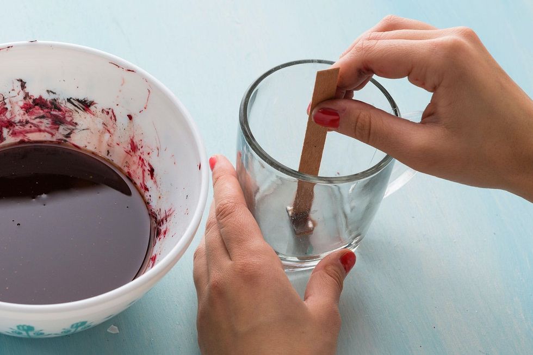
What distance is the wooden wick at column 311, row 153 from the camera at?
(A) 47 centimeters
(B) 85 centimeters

A

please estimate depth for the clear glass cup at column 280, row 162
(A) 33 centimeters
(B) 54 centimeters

B

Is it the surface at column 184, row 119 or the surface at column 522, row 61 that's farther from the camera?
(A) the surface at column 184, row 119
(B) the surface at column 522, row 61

B

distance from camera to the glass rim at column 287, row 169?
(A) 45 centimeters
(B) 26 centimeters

A

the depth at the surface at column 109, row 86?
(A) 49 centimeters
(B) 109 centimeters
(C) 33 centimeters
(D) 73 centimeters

A

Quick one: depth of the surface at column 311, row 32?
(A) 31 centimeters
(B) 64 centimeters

B

